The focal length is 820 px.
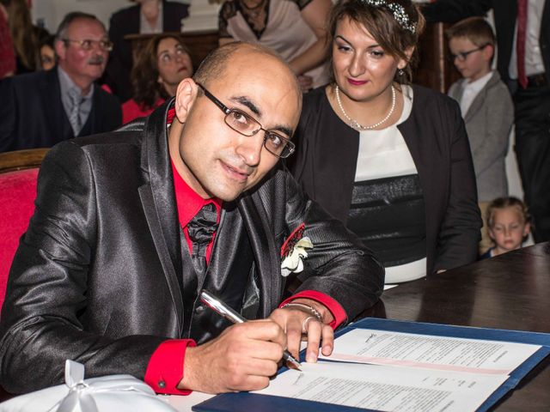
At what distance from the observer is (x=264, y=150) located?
1.69 m

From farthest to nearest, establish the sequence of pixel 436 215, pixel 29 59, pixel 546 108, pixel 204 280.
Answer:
pixel 29 59 > pixel 546 108 > pixel 436 215 > pixel 204 280

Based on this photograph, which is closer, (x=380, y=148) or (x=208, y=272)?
(x=208, y=272)

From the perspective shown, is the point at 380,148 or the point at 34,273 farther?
the point at 380,148

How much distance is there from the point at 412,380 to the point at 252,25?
3622 millimetres

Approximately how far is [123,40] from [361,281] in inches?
218

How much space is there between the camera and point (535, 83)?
4742mm

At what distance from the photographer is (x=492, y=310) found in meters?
1.81

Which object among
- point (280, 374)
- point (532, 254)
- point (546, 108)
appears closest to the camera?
point (280, 374)

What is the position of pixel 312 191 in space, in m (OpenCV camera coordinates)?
(0.13, -0.05, 2.76)

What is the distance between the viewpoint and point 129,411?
110cm

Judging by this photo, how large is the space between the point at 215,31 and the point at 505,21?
201 centimetres

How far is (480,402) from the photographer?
125cm

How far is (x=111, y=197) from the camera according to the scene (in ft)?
5.30

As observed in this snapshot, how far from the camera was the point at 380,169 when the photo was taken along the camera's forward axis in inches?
110

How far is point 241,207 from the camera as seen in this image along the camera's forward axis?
1.88 meters

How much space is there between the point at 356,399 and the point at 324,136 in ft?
5.34

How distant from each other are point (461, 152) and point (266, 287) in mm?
1297

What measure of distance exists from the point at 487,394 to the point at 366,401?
194 mm

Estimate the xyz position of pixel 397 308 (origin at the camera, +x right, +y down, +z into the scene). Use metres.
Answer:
(0.28, 0.23, 1.85)

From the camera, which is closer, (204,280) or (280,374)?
(280,374)

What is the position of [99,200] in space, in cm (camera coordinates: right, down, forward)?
(-34, -1, 160)

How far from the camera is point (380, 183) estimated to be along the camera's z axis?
2773mm
